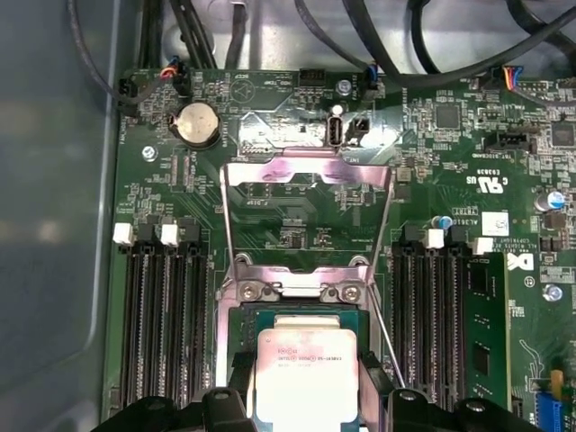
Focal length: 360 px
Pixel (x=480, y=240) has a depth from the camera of 15.0 cm.
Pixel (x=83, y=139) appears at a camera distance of 15.0 cm.
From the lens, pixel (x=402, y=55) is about 19.3 cm away.
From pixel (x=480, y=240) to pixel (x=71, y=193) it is 17.0 cm.
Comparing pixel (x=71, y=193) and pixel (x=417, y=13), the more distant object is pixel (x=417, y=13).
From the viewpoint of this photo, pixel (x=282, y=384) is 15.0 cm away.
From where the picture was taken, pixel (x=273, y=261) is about 16.9 cm away.
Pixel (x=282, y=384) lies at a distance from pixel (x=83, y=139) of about 13.3 cm.
